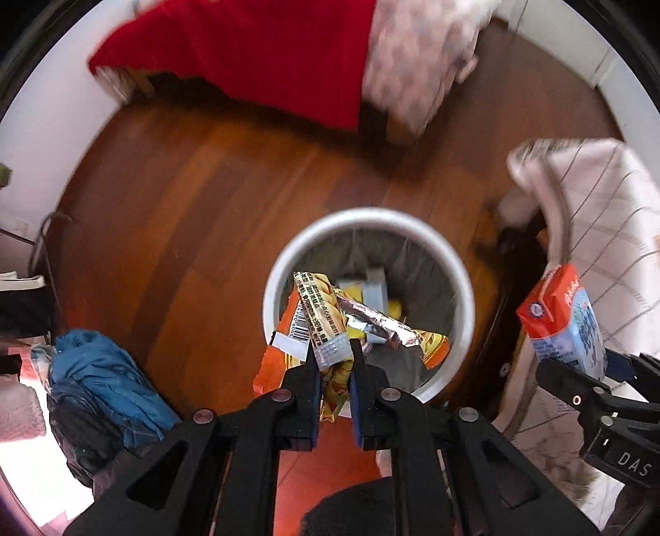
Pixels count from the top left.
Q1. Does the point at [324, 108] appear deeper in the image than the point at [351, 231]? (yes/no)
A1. Yes

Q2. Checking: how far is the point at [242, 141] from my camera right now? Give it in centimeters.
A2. Around 63.4 cm

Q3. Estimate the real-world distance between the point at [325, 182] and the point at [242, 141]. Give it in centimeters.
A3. Around 30.4 cm

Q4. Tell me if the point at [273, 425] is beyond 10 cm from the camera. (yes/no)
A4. No

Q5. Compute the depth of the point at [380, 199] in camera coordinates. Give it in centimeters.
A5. Around 57.0 cm

